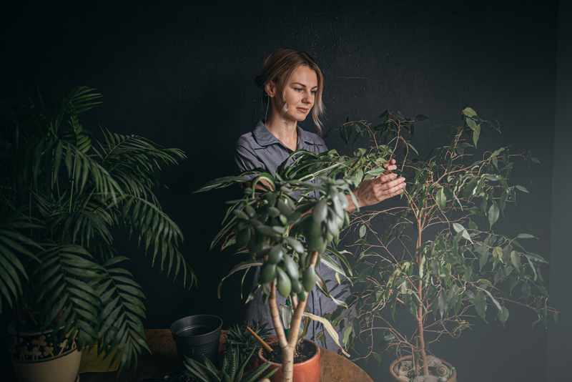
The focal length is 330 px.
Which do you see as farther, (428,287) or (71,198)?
(428,287)

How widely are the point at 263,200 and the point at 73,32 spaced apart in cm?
174

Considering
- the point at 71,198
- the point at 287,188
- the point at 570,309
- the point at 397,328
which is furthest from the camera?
the point at 397,328

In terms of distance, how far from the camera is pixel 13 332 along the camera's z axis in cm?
89

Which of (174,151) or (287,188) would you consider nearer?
(287,188)

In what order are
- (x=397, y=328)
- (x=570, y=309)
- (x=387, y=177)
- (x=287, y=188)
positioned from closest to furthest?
(x=287, y=188), (x=387, y=177), (x=570, y=309), (x=397, y=328)

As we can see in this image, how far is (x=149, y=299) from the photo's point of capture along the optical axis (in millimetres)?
1858

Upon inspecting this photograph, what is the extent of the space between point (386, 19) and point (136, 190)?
4.90 feet

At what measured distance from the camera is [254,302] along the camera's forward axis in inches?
56.7

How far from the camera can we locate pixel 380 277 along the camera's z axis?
1.80 meters

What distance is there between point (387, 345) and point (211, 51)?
5.79 feet

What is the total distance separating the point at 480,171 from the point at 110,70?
1828mm

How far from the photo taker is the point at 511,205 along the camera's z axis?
172 centimetres

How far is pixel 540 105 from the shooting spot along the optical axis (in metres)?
1.65

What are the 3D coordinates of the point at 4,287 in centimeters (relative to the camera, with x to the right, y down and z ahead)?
(-57, 20, 66)

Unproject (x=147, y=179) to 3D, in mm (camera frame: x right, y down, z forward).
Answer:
(-482, -41, 1139)

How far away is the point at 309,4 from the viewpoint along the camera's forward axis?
1.71 m

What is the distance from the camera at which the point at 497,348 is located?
178 centimetres

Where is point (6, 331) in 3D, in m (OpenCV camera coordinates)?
(-1.53, 0.77, 1.78)

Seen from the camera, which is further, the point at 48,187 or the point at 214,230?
the point at 214,230

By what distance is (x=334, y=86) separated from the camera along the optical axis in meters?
1.76

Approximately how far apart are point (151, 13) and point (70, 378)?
1663 millimetres

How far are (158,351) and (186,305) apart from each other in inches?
27.9
